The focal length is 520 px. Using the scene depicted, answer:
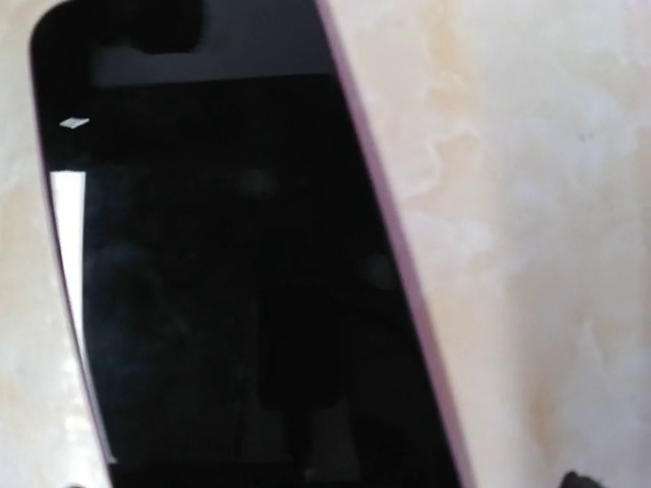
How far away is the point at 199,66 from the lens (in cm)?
11.6

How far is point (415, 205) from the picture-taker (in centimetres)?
11.8

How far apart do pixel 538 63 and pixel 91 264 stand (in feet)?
0.39

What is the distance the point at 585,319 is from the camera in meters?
0.12

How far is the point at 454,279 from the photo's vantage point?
11.6 cm

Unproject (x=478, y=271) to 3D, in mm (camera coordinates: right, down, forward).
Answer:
(36, 6, 116)

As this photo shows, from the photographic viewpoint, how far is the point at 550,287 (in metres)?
0.12

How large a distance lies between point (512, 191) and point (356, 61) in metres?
0.05

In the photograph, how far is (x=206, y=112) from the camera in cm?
11.4

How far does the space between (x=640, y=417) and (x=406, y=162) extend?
0.09 metres

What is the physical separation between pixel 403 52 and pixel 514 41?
0.03 m

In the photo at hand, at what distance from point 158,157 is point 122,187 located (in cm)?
1.1

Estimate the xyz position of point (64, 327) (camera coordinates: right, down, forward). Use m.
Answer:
(-0.059, 0.019, 0.111)

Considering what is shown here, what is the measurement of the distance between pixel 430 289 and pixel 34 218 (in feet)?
0.31

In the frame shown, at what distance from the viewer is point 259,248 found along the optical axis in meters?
0.11

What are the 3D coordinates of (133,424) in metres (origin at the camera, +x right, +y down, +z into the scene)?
(-0.040, 0.039, 0.105)

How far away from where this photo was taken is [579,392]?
113mm

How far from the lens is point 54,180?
0.11 meters
